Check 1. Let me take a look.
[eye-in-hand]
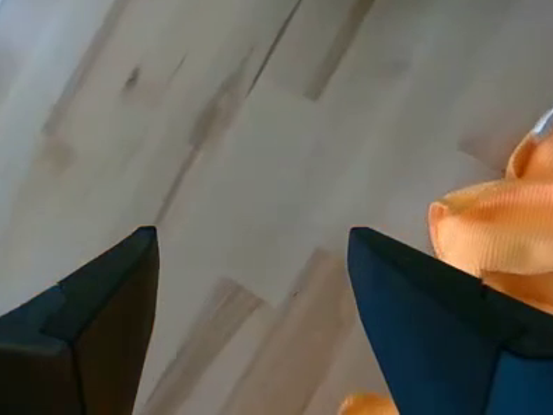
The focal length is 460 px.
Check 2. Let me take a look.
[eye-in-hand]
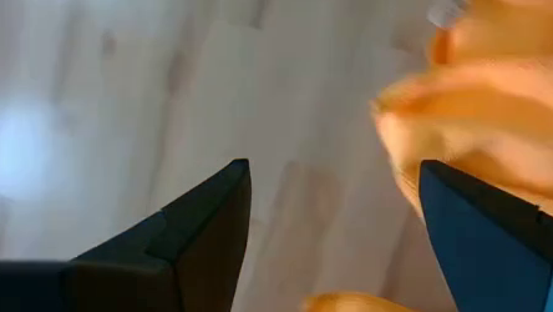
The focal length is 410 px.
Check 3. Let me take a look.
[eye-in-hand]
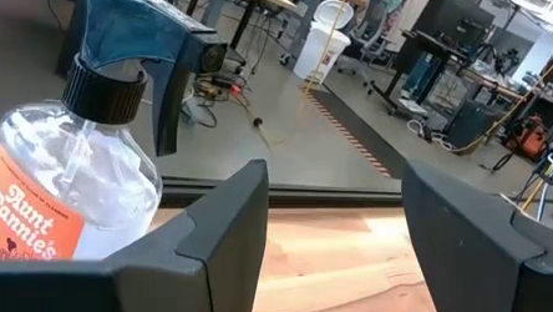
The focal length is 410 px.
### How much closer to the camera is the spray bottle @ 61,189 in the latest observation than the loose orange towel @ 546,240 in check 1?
0.049 m

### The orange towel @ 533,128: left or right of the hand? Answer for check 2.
right

